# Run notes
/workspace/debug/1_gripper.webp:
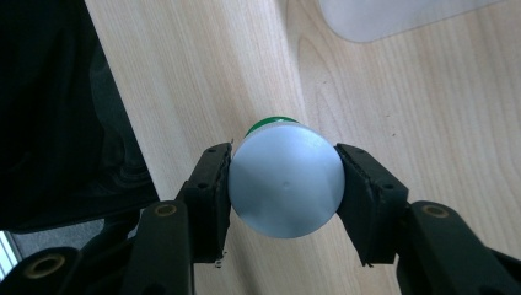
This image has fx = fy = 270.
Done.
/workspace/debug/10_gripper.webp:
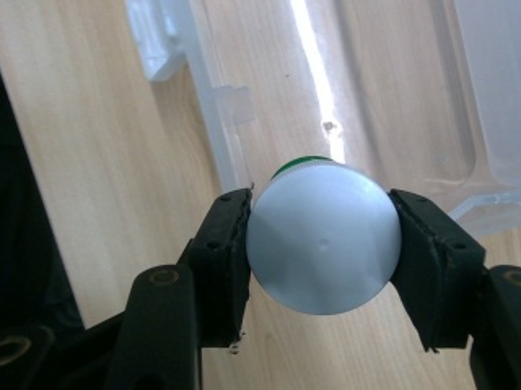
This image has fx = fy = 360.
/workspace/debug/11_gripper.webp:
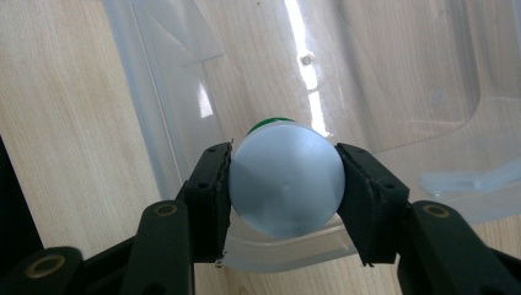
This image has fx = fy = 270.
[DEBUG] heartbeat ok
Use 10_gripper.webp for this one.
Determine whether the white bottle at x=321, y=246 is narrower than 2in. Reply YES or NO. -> YES
